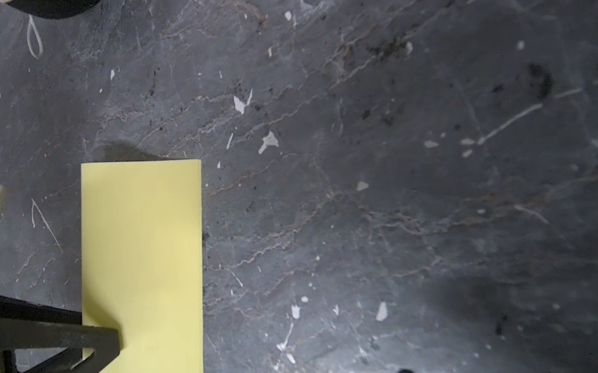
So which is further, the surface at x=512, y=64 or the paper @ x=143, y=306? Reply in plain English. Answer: That would be the paper @ x=143, y=306.
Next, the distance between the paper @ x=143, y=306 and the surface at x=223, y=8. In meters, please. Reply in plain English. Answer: That's roughly 0.164 meters.
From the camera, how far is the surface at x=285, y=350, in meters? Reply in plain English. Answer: About 0.153 meters.
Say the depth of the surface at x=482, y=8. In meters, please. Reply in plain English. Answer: Maybe 0.121 meters.
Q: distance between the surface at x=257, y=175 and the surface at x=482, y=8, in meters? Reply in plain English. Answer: Approximately 0.099 meters.
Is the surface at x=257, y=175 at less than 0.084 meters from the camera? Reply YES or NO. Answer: NO
